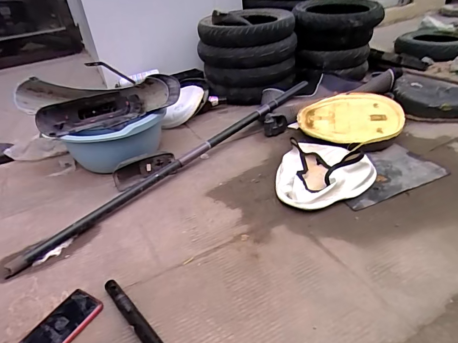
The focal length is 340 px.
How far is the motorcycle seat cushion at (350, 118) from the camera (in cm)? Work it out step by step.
Edges: (296, 118), (405, 118)
Actual size ≈ 34.2 cm
Apparent size = 405 - 296 = 109 px
Distance from the camera = focal length * actual size / apparent size = 340 * 34.2 / 109 = 106.7 cm
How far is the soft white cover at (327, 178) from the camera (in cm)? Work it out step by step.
Edges: (276, 173), (376, 173)
Actual size ≈ 26.9 cm
Apparent size = 376 - 276 = 100 px
Distance from the camera = focal length * actual size / apparent size = 340 * 26.9 / 100 = 91.5 cm
